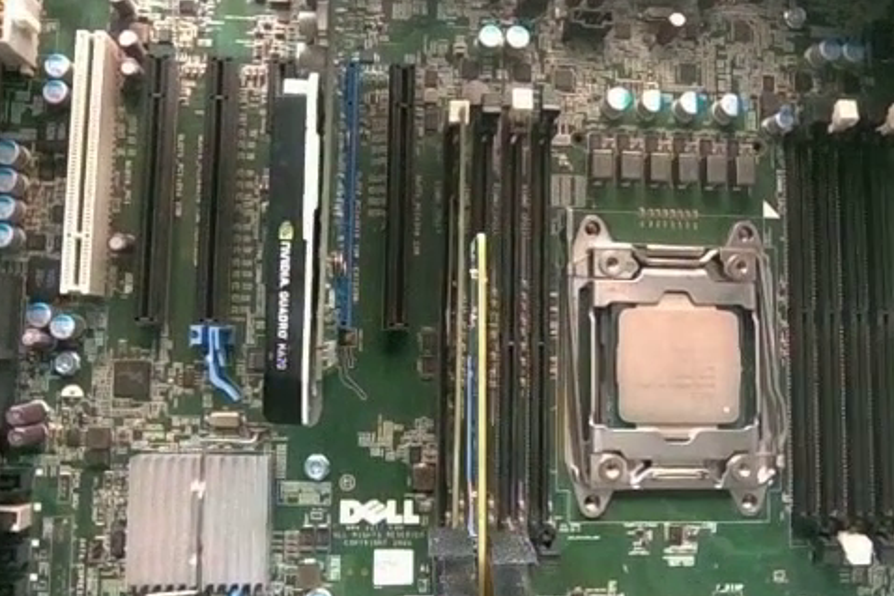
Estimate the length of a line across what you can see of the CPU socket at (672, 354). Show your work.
Actual size: about 8.3 cm
Edge pixels: (671, 246), (674, 489)
Size in pixels = sqrt((674 - 671)^2 + (489 - 246)^2) = 243 px
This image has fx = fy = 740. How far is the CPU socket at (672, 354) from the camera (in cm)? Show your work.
Distance = focal length * actual size / size in pixels = 740 * 8.3 / 243 = 25.3 cm
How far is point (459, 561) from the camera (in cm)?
14.4
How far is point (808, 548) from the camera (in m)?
0.257
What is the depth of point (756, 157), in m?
0.268
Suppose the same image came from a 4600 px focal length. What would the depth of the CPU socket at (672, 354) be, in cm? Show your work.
Distance = focal length * actual size / size in pixels = 4600 * 8.3 / 243 = 157.1 cm
